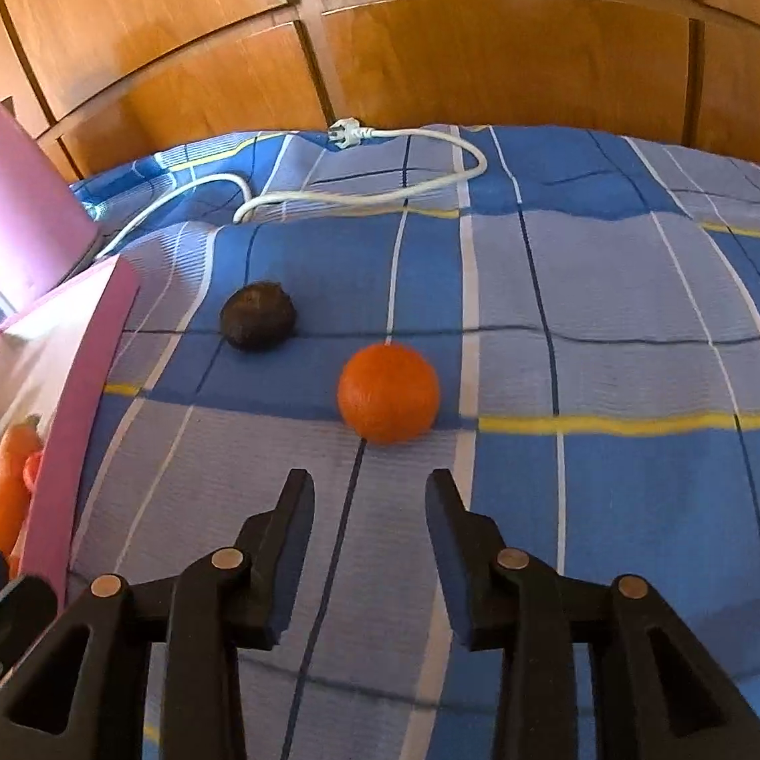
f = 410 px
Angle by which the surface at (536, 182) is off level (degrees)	0°
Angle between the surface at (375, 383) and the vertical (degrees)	68°
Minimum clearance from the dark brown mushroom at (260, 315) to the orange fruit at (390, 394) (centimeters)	6.0 cm
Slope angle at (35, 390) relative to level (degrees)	1°
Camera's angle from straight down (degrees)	36°
